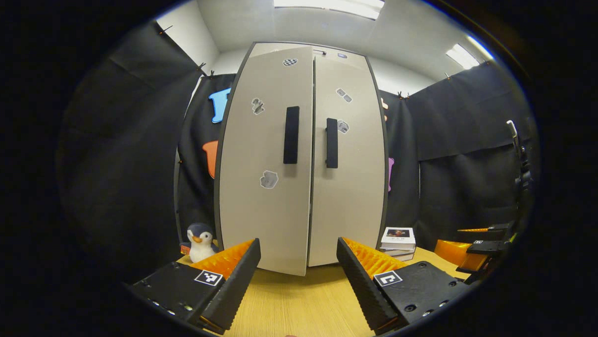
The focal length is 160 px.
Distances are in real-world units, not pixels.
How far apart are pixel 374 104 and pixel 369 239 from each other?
50.9cm

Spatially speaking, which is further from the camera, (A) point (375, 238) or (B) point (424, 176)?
(B) point (424, 176)

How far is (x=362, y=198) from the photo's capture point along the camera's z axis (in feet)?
1.373

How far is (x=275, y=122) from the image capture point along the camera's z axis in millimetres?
394

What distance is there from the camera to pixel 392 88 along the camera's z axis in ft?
3.697

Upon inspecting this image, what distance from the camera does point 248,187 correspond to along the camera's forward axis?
0.393 m

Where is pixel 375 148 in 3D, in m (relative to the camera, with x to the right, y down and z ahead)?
(0.238, -0.071, 0.445)

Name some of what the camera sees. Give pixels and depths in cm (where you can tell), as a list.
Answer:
- beige shoe cabinet [306, 154]: 37.1 cm
- wooden table [306, 308]
- toy penguin [201, 241]: 46.9 cm

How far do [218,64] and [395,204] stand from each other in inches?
89.18

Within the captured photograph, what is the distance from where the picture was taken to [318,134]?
39.0 cm

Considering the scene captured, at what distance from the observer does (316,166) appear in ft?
1.262

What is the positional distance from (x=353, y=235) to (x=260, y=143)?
0.389 meters

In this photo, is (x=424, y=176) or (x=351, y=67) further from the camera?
(x=424, y=176)

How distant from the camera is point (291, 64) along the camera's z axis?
408 mm

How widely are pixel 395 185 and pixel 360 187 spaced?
827 millimetres

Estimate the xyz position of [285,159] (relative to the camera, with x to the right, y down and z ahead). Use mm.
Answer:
(-31, -23, 371)

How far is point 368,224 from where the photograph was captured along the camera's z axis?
0.419 m
